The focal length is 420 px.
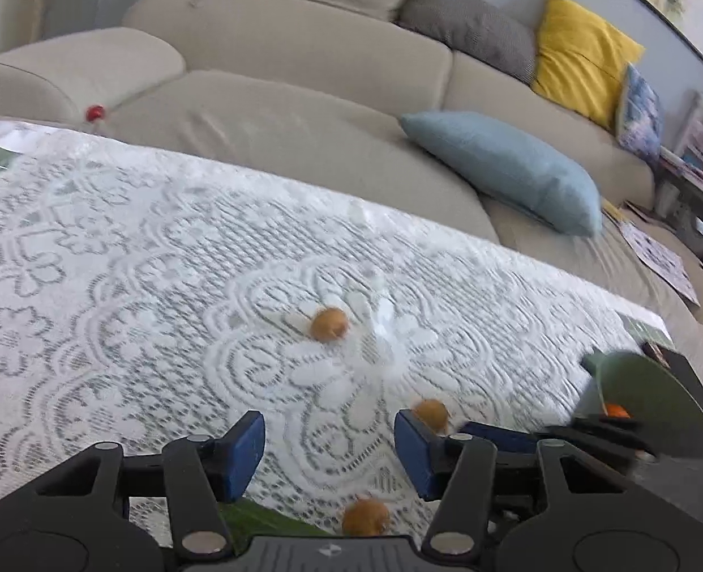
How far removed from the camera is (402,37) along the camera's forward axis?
3.664ft

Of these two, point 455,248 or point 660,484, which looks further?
point 455,248

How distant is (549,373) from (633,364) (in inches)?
3.73

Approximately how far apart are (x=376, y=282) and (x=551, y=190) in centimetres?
51.4

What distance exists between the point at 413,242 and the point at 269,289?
22.3cm

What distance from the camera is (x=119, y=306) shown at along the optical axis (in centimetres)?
27.4

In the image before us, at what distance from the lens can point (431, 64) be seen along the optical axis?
3.759 feet

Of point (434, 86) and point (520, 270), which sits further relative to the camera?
point (434, 86)

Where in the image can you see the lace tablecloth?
(100, 258)

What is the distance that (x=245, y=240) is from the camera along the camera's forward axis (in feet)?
1.298

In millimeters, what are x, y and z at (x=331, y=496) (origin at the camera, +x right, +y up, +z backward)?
(-10, -120, -220)

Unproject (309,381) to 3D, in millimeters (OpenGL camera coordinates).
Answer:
(-28, -65, -284)

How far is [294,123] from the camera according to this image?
714mm

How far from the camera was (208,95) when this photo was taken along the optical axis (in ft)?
2.410

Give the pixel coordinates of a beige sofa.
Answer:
(270, 81)

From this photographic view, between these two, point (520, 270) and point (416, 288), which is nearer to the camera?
point (416, 288)

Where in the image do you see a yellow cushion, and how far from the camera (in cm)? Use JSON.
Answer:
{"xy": [581, 60], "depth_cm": 115.3}

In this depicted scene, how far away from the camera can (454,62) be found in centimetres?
116.2

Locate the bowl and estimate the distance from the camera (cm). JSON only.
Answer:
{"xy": [650, 401], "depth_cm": 32.3}

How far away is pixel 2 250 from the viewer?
0.269 meters

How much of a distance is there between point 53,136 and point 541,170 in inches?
32.58

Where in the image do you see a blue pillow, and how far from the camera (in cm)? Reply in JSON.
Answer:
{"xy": [501, 167], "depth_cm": 75.8}
